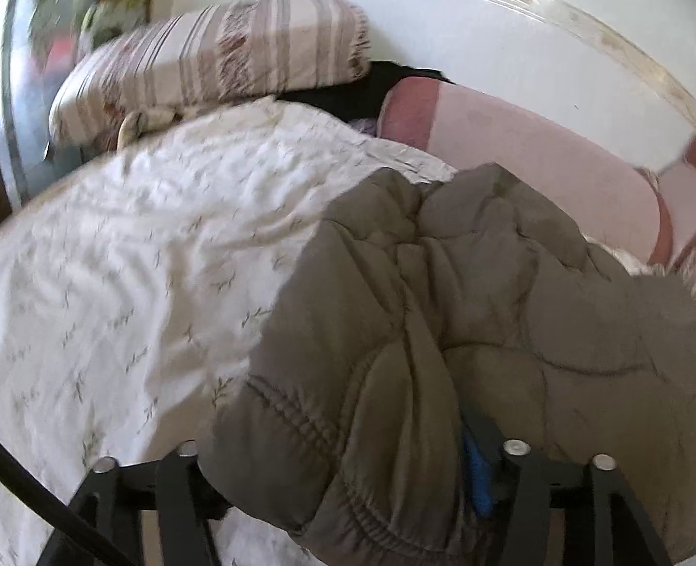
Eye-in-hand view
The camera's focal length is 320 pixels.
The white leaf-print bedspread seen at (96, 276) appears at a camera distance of 0.227 metres.
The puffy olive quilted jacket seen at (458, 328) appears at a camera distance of 0.142 metres.
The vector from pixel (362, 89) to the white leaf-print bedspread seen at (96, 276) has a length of 0.613 metres.
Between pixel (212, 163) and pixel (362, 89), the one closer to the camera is pixel (212, 163).
